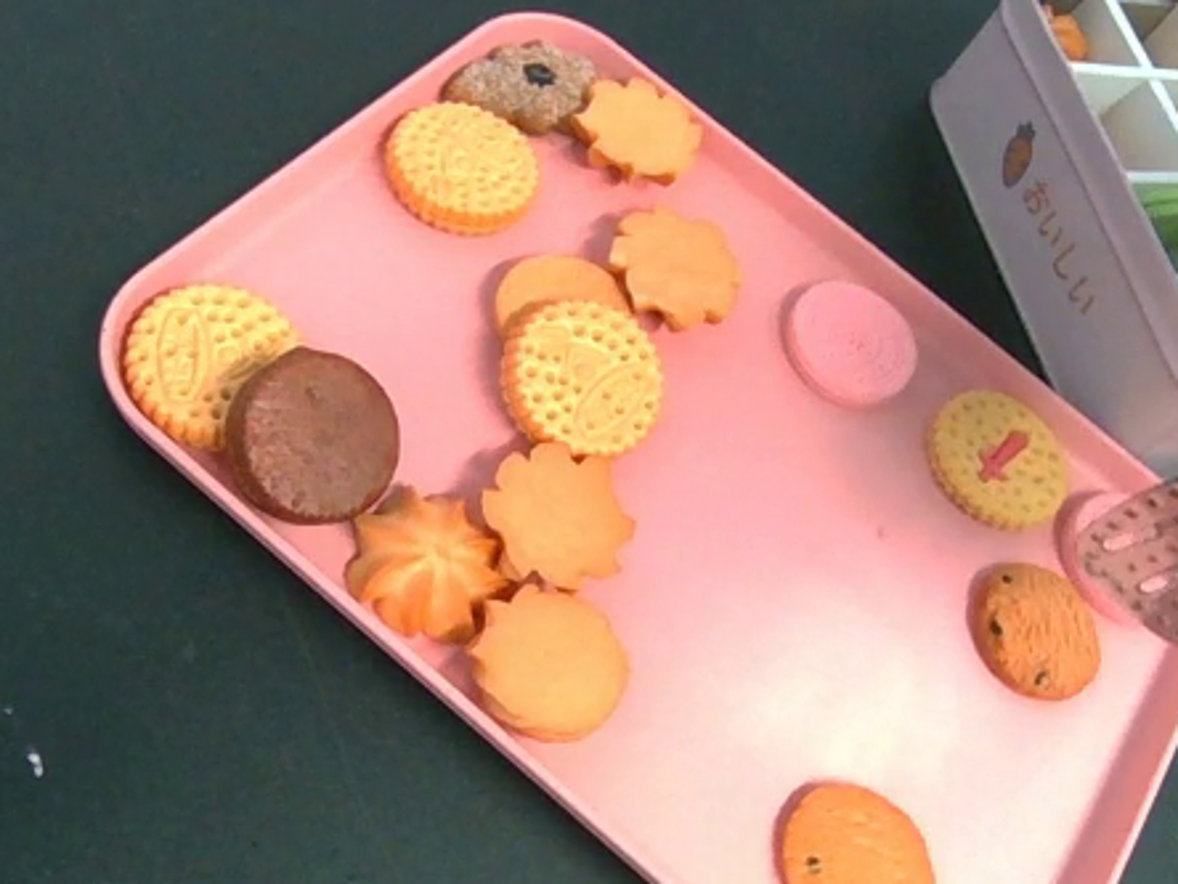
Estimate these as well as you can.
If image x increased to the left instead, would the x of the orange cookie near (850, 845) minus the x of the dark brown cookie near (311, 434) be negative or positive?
negative
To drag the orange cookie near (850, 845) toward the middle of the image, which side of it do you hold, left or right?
left
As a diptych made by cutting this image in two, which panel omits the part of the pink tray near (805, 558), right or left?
left
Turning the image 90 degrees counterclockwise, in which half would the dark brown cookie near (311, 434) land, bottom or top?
bottom
